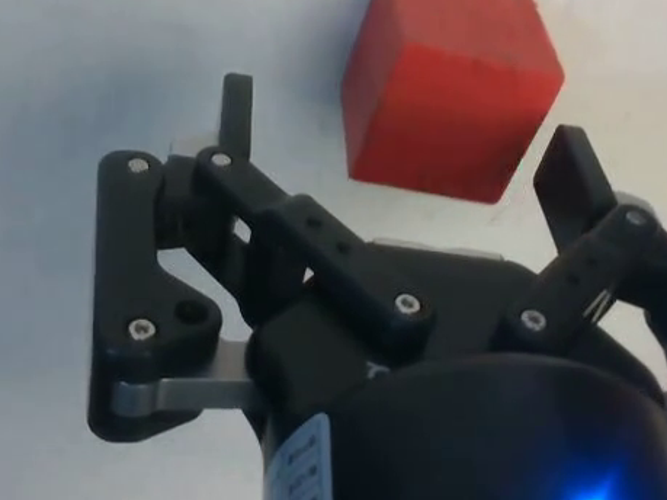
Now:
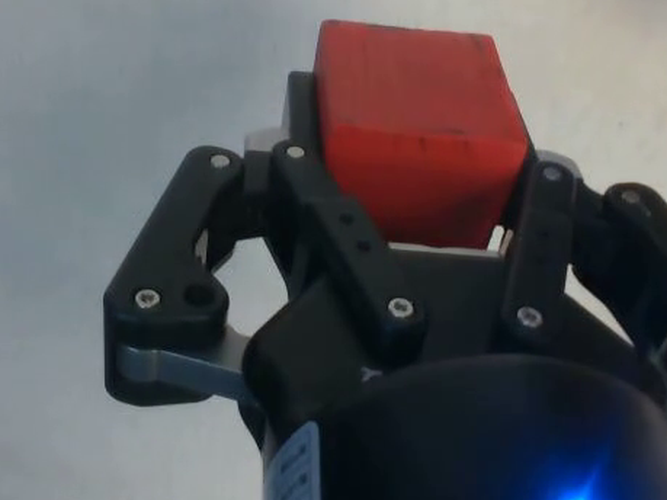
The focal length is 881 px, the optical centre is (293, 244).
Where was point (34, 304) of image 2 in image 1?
[21, 395]
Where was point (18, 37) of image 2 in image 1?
[17, 113]
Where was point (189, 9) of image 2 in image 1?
hidden
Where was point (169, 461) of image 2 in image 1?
out of view
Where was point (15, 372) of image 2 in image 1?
out of view
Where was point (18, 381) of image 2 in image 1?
out of view
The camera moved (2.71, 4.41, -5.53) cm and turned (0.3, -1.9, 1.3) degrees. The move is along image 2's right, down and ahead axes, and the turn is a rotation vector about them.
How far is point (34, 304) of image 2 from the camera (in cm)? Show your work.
Match in image 1: (21, 395)
Lens distortion: small
Corrected for the turn = (21, 395) rotated by (-0.3, 1.9, -1.3) degrees = (56, 404)
Disparity in y = 404 - 304 = 100 px
Pixels from centre = 404 - 244 = 160 px
Depth = (focal length * move down - pixels from centre * move ahead) / disparity = (881 * 4.41 - 160 * (-5.53)) / 100 = (3885.21 - (-884.8)) / 100 = 4770.01 / 100 = 47.7 cm
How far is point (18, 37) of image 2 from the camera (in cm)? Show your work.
Match in image 1: (17, 113)
Lens distortion: small
Corrected for the turn = (17, 113) rotated by (-0.3, 1.9, -1.3) degrees = (46, 125)
Disparity in y = 125 - 37 = 88 px
Pixels from centre = 125 - 244 = -119 px
Depth = (focal length * move down - pixels from centre * move ahead) / disparity = (881 * 4.41 - (-119) * (-5.53)) / 88 = (3885.21 - 658.07) / 88 = 3227.14 / 88 = 36.7 cm
